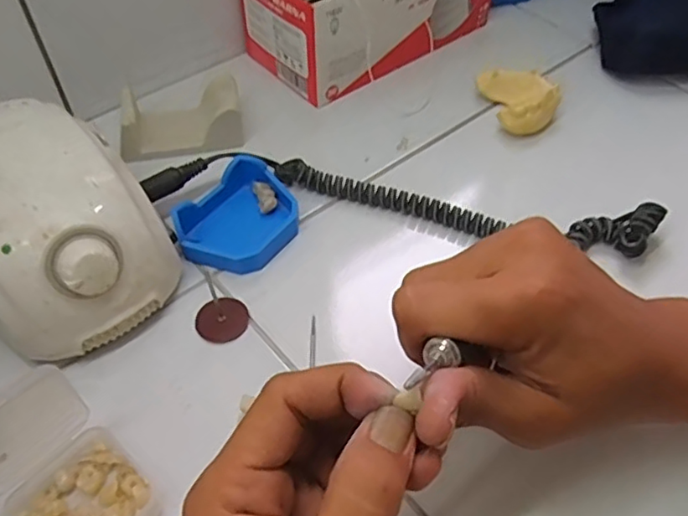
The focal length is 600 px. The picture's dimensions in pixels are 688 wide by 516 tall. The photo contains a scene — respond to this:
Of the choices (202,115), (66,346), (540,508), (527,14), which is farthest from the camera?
(527,14)

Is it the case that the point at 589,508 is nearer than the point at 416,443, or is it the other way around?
the point at 416,443

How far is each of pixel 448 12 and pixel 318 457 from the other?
404 millimetres

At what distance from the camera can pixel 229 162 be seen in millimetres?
411

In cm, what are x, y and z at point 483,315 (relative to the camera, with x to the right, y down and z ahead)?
(5.3, 2.2, 22.8)

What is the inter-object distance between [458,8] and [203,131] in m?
0.245

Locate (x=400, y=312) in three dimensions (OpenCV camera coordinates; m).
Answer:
(0.023, 0.022, 0.241)

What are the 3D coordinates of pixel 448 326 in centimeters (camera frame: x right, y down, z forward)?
(4.0, 2.6, 23.2)

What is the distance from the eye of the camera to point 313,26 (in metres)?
0.429

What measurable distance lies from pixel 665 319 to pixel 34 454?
0.294 meters

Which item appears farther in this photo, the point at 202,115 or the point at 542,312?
the point at 202,115

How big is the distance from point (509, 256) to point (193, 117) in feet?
0.975

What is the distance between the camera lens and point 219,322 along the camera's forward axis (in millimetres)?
352

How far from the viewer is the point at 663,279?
382 millimetres

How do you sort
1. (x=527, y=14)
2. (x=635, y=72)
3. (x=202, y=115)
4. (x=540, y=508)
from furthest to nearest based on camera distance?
(x=527, y=14), (x=635, y=72), (x=202, y=115), (x=540, y=508)

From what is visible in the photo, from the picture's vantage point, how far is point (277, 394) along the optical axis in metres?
0.219

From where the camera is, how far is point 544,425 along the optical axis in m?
0.239

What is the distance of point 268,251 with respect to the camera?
38.2 cm

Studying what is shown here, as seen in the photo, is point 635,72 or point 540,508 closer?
point 540,508

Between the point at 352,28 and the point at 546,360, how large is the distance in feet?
0.986

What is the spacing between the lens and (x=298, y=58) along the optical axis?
1.517ft

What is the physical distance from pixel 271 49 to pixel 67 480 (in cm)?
34.8

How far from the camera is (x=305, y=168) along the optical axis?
416 millimetres
